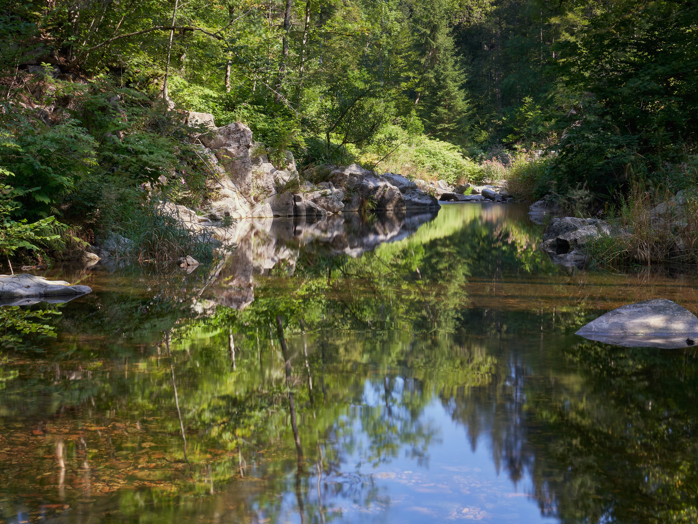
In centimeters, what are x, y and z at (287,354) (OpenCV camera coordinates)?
(-47, 72, 524)

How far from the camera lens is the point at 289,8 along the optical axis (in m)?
23.4

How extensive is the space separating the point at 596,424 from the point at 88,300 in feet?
18.4

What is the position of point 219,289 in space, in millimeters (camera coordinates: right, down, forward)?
(-1546, 336, 8250)

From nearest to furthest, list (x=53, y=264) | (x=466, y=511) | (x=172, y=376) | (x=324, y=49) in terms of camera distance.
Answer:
1. (x=466, y=511)
2. (x=172, y=376)
3. (x=53, y=264)
4. (x=324, y=49)

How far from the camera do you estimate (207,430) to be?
3.61 metres

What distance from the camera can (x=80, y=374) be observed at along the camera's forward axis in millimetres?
4622

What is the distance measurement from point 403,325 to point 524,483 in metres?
3.35

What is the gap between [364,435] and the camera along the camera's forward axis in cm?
362

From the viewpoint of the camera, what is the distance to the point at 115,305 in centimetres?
714

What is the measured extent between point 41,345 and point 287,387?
88.6 inches

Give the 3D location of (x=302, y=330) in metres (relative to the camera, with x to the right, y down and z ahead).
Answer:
(-0.41, 0.62, 6.08)

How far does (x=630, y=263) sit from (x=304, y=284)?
4.87 meters

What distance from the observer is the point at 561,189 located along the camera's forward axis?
17.7m

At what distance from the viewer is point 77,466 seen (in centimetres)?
312

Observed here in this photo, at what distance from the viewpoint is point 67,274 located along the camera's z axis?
9.20 meters

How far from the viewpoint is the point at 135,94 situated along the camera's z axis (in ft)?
45.6

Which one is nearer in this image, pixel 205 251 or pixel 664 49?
pixel 205 251

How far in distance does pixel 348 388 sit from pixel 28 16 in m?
11.2

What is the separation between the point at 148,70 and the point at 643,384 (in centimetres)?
1454

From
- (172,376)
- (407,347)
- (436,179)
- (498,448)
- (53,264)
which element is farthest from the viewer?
(436,179)

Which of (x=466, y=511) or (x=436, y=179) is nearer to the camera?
(x=466, y=511)

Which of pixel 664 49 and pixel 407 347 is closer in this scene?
pixel 407 347
